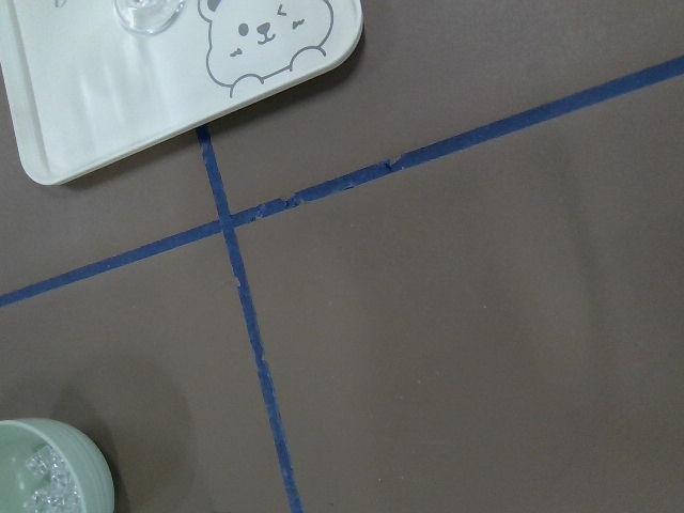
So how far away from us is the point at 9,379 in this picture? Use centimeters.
Maybe 44.0 cm.
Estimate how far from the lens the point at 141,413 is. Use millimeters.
The point at 141,413 sits about 396 mm away.
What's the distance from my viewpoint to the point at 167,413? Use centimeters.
I'd estimate 38.8 cm.
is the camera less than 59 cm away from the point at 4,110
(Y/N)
Y
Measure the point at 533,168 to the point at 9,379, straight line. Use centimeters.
46.8 cm or so.
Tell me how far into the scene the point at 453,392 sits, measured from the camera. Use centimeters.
32.2 cm from the camera.
